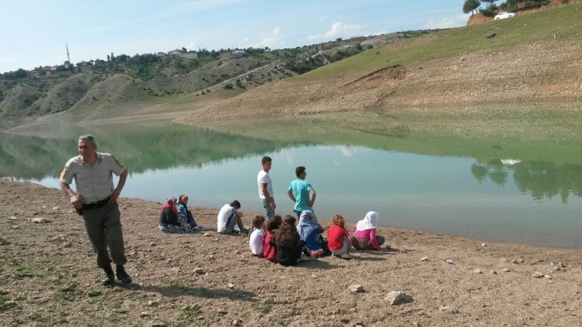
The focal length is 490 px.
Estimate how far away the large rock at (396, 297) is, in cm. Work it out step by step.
Endpoints: (384, 299), (412, 297)
Real size ≈ 34.6 cm
Size in the image = sqrt((412 - 384)^2 + (299 - 297)^2) = 28 px
Distance from the camera = focal length * real size / size in the image = 490 * 34.6 / 28 = 605.5 cm
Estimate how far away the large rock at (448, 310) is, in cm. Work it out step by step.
Endpoints: (439, 307), (458, 311)
Real size ≈ 22.6 cm
Size in the image = sqrt((458 - 439)^2 + (311 - 307)^2) = 19 px
Distance from the camera = focal length * real size / size in the image = 490 * 22.6 / 19 = 582.8 cm
